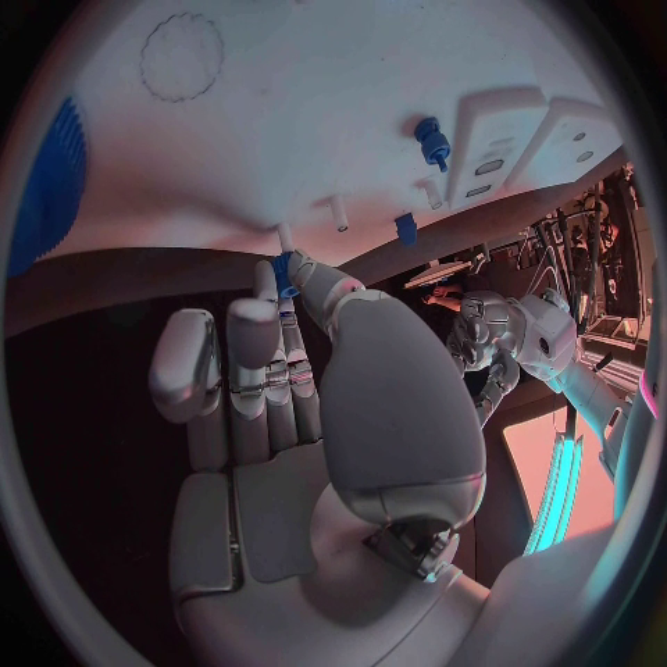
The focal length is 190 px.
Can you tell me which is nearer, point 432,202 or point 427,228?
point 432,202

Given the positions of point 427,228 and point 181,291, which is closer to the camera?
point 181,291

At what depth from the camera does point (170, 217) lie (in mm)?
66

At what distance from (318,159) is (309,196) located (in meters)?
0.027

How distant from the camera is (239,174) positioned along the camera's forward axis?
6.7 centimetres

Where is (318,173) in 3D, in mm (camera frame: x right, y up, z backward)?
(-5, 67, -85)

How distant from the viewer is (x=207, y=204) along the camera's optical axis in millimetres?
73

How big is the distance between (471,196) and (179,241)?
231mm

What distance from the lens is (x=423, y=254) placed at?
408 mm

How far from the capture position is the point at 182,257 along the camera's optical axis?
111mm

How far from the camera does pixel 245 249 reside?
0.425 feet

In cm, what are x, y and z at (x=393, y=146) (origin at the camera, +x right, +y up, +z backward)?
(3.5, 7.9, -7.6)

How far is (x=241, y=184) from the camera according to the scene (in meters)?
0.072

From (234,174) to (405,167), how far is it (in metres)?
0.098

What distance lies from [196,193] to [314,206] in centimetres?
7.3

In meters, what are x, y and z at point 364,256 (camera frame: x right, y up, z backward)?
(0.058, 0.097, -0.284)

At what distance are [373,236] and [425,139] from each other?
13.7 centimetres

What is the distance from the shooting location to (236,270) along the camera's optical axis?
0.168 m

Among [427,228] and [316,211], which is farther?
[427,228]

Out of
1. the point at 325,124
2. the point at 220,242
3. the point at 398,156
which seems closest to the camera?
the point at 325,124

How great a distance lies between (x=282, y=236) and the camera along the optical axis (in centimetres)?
11.6

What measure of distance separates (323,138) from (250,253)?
11.0 centimetres

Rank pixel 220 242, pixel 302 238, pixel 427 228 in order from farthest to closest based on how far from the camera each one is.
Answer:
pixel 427 228 > pixel 302 238 > pixel 220 242
